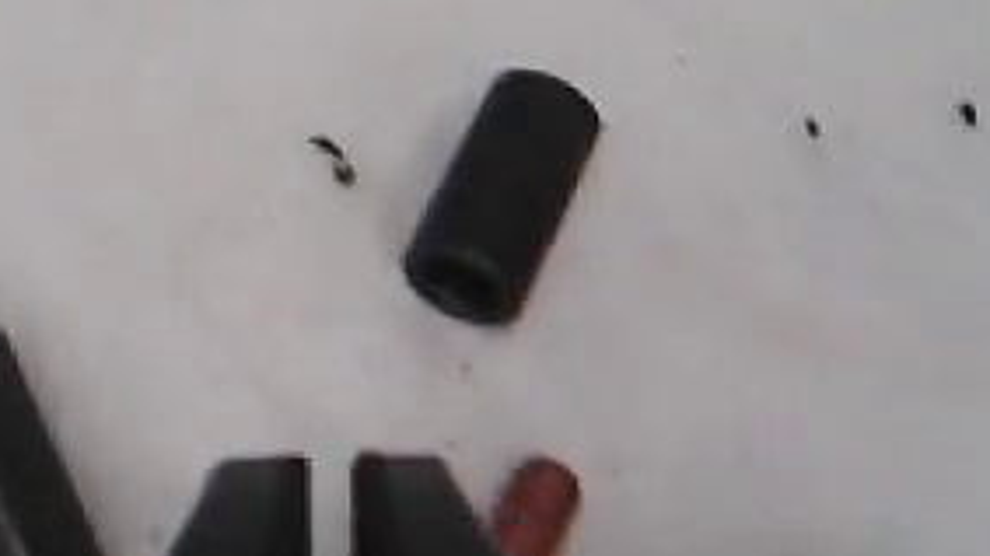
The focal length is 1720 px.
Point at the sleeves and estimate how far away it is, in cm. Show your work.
Position in the image: (505, 194)
Edges: (447, 315), (556, 76)
Apparent size = √((556 - 447)² + (315 - 76)²) = 263 px
Real size ≈ 3.8 cm
Depth = focal length × real size / apparent size = 1720 × 3.8 / 263 = 24.9 cm
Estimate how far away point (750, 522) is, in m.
0.241
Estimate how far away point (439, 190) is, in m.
0.238
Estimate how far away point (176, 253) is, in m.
0.234
